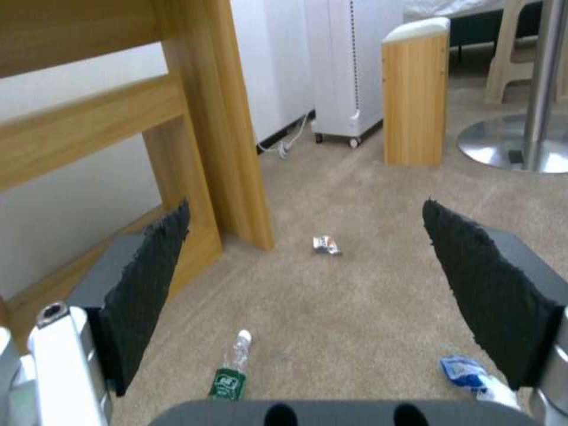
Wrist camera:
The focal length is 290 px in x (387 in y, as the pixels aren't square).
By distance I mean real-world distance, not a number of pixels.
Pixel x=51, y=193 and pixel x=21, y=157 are 20.0 inches apart.
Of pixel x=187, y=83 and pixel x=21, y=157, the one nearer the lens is pixel x=21, y=157.
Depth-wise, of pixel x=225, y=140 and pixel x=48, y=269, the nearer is pixel x=225, y=140.
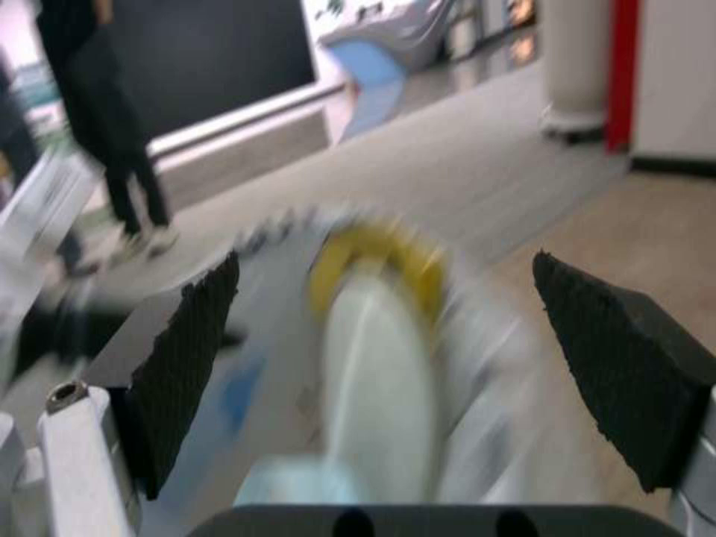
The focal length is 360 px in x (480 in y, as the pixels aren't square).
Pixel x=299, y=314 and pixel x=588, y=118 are 67.2 inches apart.
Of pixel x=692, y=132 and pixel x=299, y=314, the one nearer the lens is pixel x=299, y=314.
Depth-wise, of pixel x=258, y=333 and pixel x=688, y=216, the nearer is pixel x=258, y=333.
